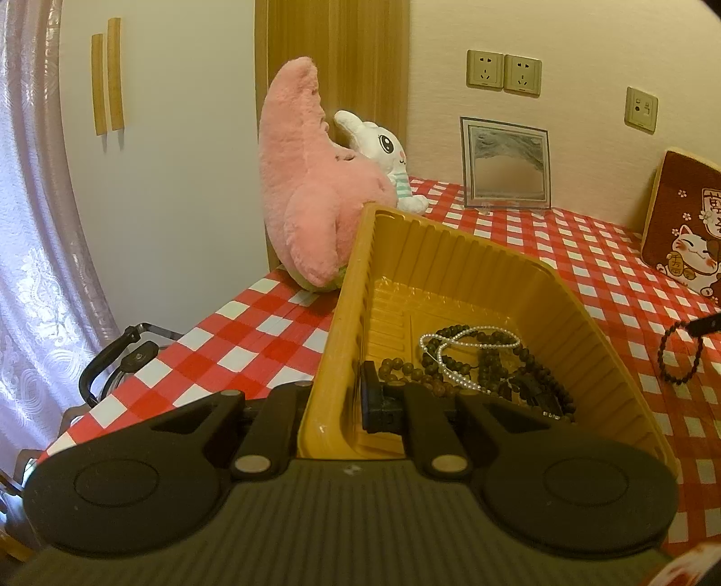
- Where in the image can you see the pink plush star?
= (311, 198)
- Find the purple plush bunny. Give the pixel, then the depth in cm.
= Purple plush bunny not found.
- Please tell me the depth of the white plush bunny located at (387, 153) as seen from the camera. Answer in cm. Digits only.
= 44.1
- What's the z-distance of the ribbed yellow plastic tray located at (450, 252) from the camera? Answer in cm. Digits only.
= 30.8
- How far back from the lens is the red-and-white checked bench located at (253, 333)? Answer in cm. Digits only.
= 29.5
